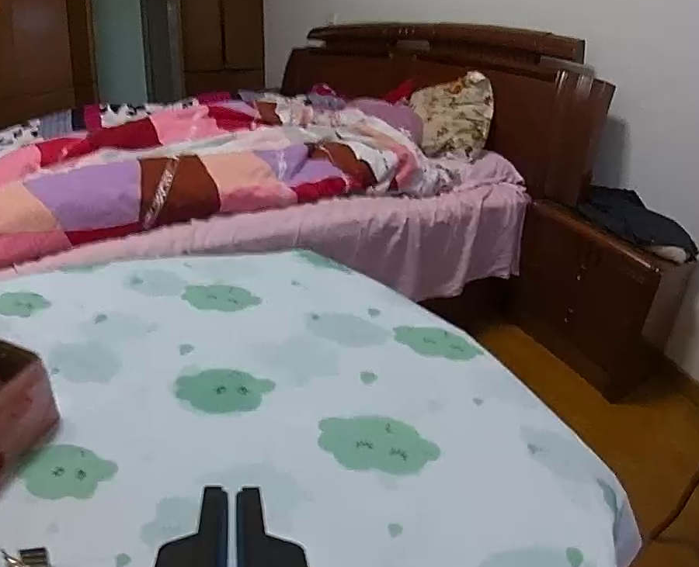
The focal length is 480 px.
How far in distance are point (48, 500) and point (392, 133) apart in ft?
4.700

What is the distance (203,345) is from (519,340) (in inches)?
56.75

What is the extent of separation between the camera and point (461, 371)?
332 millimetres

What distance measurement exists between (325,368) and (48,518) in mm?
203

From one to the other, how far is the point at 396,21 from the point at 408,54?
38.3cm

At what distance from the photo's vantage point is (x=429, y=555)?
19.9 centimetres

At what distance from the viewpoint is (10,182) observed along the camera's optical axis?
875 millimetres

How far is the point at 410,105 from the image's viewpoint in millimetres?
1808

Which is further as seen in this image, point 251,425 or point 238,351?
point 238,351

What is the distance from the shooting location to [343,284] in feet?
1.423

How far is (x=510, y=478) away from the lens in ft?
0.804

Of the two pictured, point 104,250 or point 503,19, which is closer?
point 104,250

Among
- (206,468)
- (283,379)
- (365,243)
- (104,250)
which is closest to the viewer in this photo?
(206,468)

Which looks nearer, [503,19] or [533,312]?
[533,312]

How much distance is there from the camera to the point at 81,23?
7.912ft

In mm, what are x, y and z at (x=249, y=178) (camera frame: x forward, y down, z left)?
(1115, -257, 228)

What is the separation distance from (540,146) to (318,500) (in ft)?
5.360

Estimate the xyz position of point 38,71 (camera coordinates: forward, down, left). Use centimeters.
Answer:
(247.6, -155.7, 190.7)

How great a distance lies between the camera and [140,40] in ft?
11.205

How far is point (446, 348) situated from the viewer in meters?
0.357

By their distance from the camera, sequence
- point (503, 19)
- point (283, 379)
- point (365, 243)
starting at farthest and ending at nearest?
point (503, 19) > point (365, 243) > point (283, 379)

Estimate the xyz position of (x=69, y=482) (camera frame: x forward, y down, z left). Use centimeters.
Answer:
(21.1, 10.7, 15.1)

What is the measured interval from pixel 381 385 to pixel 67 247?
789 millimetres
